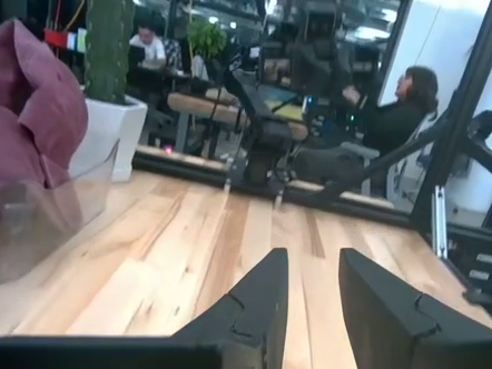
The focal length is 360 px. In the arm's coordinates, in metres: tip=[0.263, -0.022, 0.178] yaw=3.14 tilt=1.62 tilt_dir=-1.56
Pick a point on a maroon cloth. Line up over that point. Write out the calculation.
Maroon cloth: at (15, 155)
Where the gripper would land: below the picture
Offset right in the picture: about -0.245 m
Offset up in the picture: about 0.218 m
Picture right, in the arm's axes = (cos(yaw), sin(yaw)) = (cos(3.14), sin(3.14)) = (-1.000, 0.002)
Picture up, in the arm's axes = (-sin(yaw), cos(yaw)) = (-0.002, -1.000)
Move = offset right * picture right + offset up * picture up = -0.245 * (-1.000, 0.002) + 0.218 * (-0.002, -1.000) = (0.245, -0.218) m
Target = tip + move = (0.263, -0.022) + (0.245, -0.218) = (0.508, -0.240) m
Length of the move = sqrt(0.245^2 + (-0.218)^2) = 0.328 m
Already lined up (within 0.02 m)? 0.328 >= 0.02, so no
